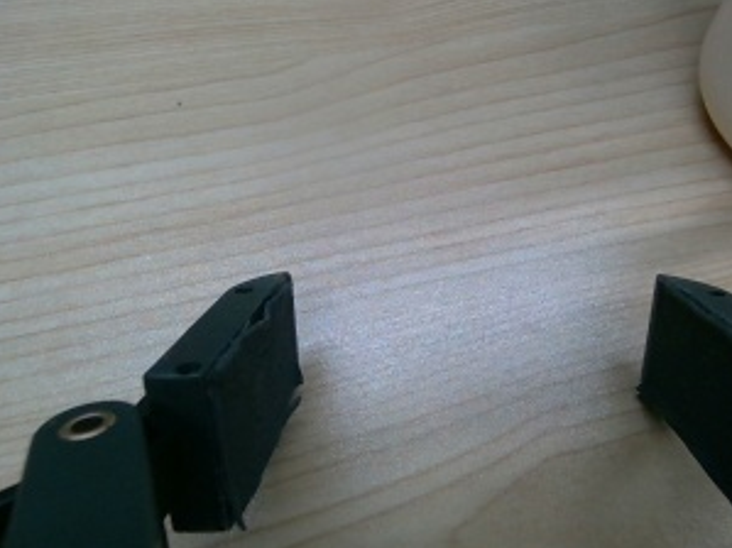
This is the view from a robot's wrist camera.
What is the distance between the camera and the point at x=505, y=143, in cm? Approximately 13.5 cm.
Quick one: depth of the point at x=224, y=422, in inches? About 2.6 in.
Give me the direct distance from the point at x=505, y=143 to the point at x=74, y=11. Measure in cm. Close to 14.1 cm.
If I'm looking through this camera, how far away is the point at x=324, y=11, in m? 0.167 m.
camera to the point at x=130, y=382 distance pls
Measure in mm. About 111 mm from the camera.
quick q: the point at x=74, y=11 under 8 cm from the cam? No
